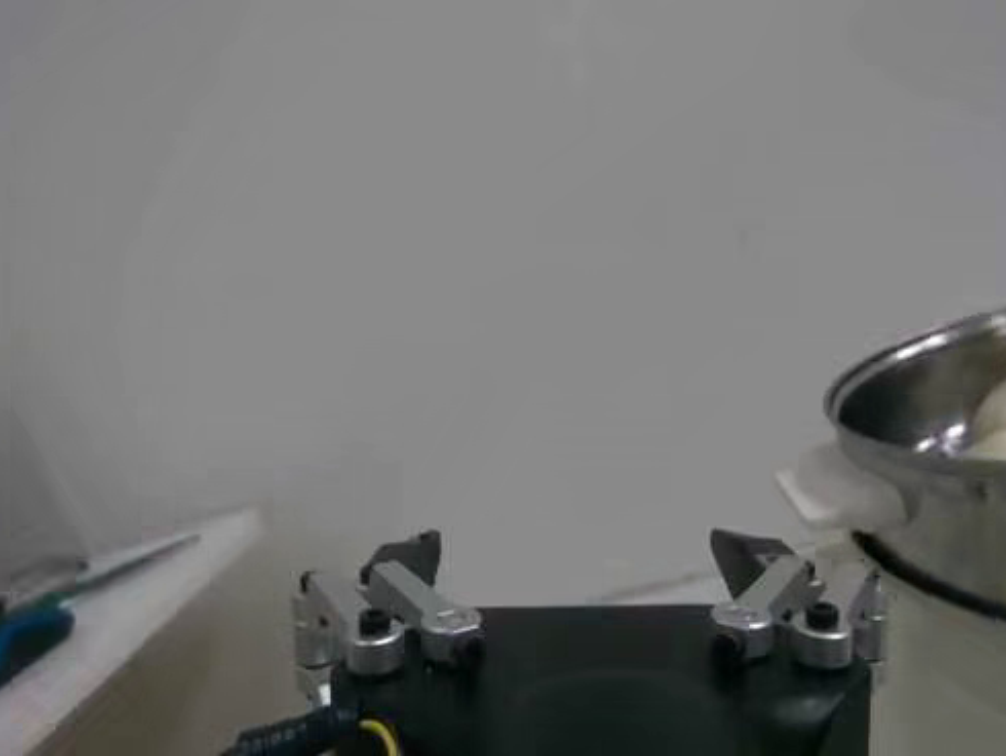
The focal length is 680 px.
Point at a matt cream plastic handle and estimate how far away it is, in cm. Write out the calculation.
Location: (838, 498)
Opposite edges: (805, 524), (870, 474)
Size in pixels = sqrt((870 - 805)**2 + (524 - 474)**2) = 82 px
Actual size ~ 4.2 cm
Depth = focal length * actual size / size in pixels = 680 * 4.2 / 82 = 34.8 cm
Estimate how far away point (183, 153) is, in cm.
67.3
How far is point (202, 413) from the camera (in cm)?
71.5
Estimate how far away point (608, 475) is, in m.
0.696
